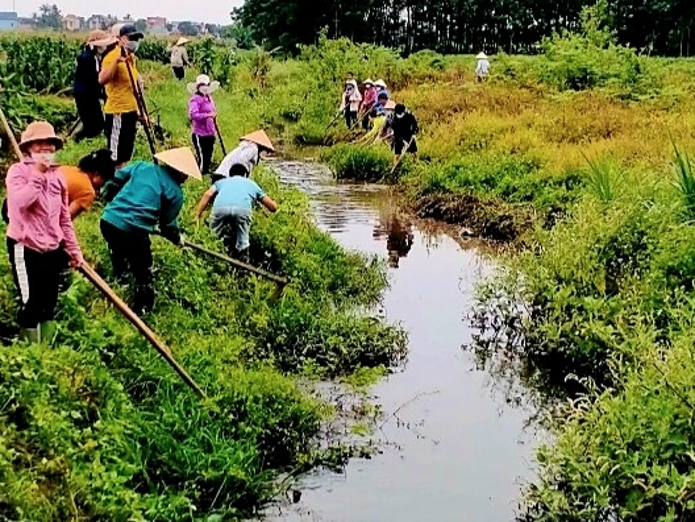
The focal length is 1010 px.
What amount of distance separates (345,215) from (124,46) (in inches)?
227

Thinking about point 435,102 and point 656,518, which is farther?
point 435,102

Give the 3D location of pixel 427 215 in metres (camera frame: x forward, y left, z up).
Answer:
(15.43, -1.20, 0.69)

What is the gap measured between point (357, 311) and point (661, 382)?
4331 mm

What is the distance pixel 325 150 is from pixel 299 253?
12033 millimetres

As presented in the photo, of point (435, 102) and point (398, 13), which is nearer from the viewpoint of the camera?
point (435, 102)

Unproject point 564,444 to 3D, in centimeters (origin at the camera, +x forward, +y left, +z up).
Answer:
(606, -128, -109)

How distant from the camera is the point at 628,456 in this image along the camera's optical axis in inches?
227

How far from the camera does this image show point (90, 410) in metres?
6.04

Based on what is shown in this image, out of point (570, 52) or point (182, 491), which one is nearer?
point (182, 491)

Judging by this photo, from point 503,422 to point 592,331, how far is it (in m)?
1.04

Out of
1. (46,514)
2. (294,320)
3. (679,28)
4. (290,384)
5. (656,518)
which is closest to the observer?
(46,514)

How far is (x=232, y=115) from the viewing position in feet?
81.9

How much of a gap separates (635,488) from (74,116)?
11.2 m

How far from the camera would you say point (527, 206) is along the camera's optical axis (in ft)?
46.0

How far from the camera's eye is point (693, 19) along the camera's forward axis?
2124 inches

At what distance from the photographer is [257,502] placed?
20.2ft

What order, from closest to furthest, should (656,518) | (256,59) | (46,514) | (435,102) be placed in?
(46,514)
(656,518)
(435,102)
(256,59)

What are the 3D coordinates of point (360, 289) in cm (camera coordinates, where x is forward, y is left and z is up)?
(1046, -13, -29)

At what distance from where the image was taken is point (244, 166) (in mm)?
9211

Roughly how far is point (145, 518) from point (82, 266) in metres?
1.65

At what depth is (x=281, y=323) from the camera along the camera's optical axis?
8.46m

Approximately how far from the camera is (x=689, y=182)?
9201 mm
